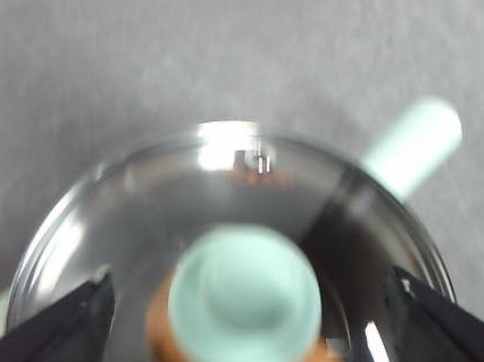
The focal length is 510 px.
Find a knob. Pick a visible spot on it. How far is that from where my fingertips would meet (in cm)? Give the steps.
Where the fingertips would meet: at (254, 285), depth ≈ 12.3 cm
Knob: at (244, 302), depth ≈ 14.4 cm
Ahead = object depth - fingertip depth = 14.4 - 12.3 = 2.1 cm
Right of the fingertips ≈ -0.3 cm
Down from the fingertips ≈ 1.0 cm
Straight-line distance = √(ahead² + right² + down²) = √(2.1² + (-0.3)² + 1.0²) = 2.3 cm
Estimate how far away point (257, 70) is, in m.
0.423
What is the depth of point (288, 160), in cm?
22.1
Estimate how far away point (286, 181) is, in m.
0.222
